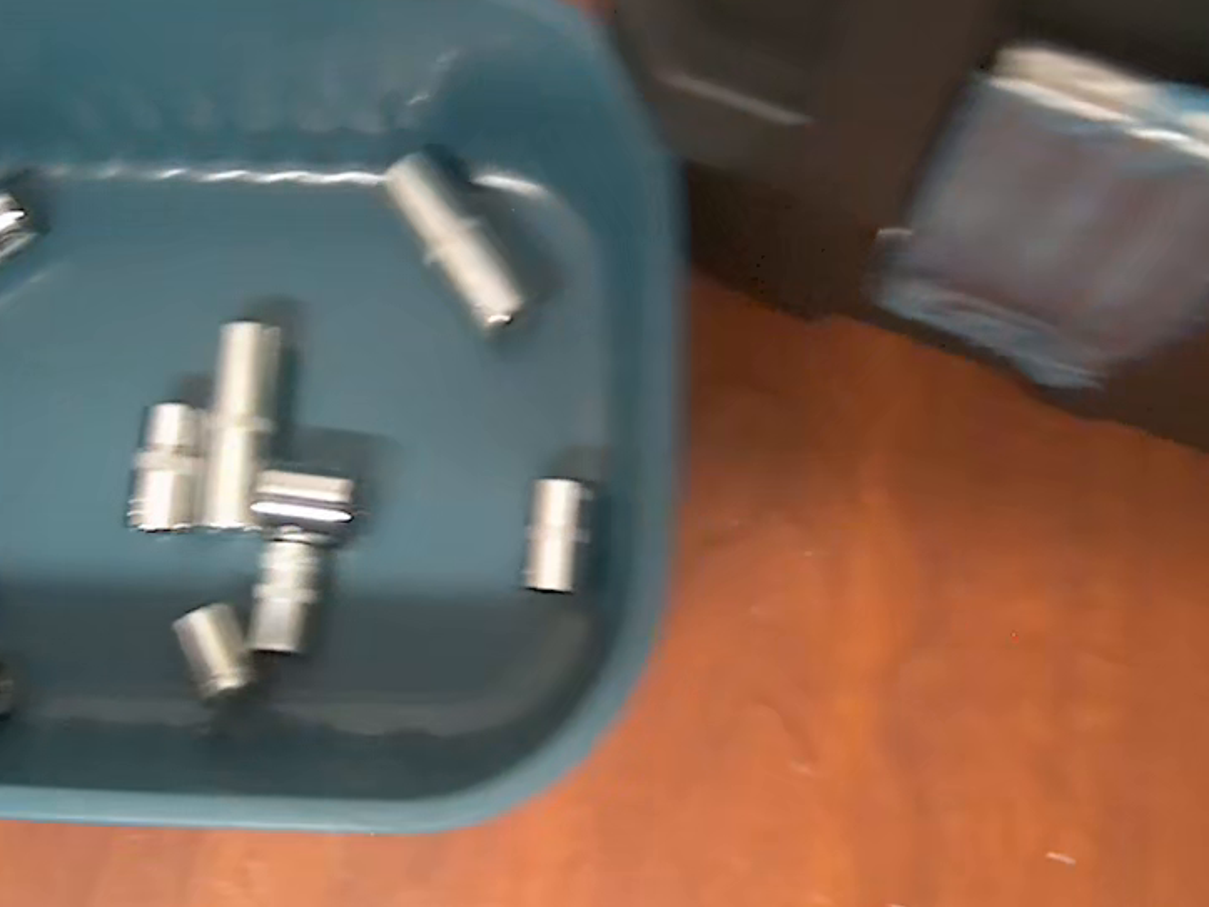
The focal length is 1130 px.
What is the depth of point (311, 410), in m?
0.288
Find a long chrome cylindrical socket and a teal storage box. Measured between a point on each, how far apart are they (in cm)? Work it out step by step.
Long chrome cylindrical socket: pixel (461, 249), depth ≈ 28.2 cm
Teal storage box: pixel (194, 109), depth ≈ 28.4 cm
Gap across the image ≈ 7.5 cm
Depth gap = 28.4 - 28.2 = 0.2 cm
Straight-line distance = sqrt(gap across the image^2 + depth gap^2) = sqrt(7.5^2 + 0.2^2) = 7.5 cm
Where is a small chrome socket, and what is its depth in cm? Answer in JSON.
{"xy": [171, 430], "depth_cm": 27.4}
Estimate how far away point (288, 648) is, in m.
0.271
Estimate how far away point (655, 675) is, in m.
0.273
